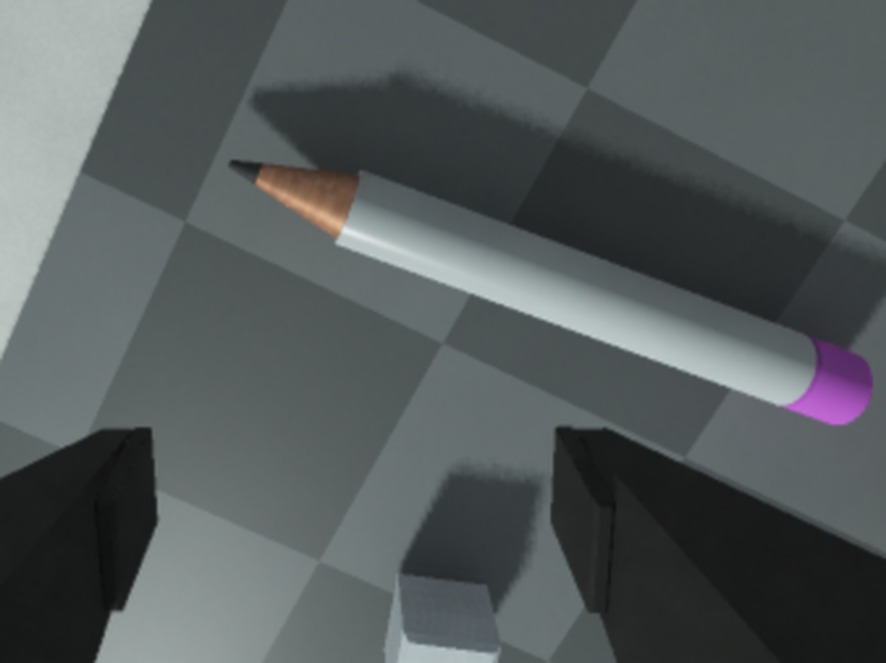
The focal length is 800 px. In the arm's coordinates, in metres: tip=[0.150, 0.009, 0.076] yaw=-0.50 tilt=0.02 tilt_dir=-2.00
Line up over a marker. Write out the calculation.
Marker: at (572, 289)
Spot straight below the gripper: (350, 317)
Error right in the image ≈ 0.039 m
Error up in the image ≈ 0.010 m
Image right, in the arm's axes = (cos(yaw), sin(yaw)) = (cos(-0.50), sin(-0.50)) = (0.878, -0.479)
Image up, in the arm's axes = (-sin(yaw), cos(yaw)) = (0.479, 0.878)
Move = error right × image right + error up × image up = 0.039 × (0.878, -0.479) + 0.010 × (0.479, 0.878) = (0.039, -0.010) m
Target = tip + move = (0.150, 0.009) + (0.039, -0.010) = (0.189, -0.001) m
Length of the move = √(0.039² + (-0.010)²) = 0.040 m
Lined up before moving (within 0.02 m)? 0.040 ≥ 0.02, so no
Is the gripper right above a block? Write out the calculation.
Block: at (441, 648)
Spot straight below the gripper: (350, 317)
Error right in the image ≈ 0.017 m
Error up in the image ≈ -0.059 m
Image right, in the arm's axes = (cos(yaw), sin(yaw)) = (cos(-0.50), sin(-0.50)) = (0.878, -0.479)
Image up, in the arm's axes = (-sin(yaw), cos(yaw)) = (0.479, 0.878)
Move = error right × image right + error up × image up = 0.017 × (0.878, -0.479) + (-0.059) × (0.479, 0.878) = (-0.013, -0.060) m
Target = tip + move = (0.150, 0.009) + (-0.013, -0.060) = (0.137, -0.051) m
Length of the move = √((-0.013)² + (-0.060)²) = 0.061 m
Lined up (within 0.02 m)? 0.061 ≥ 0.02, so no
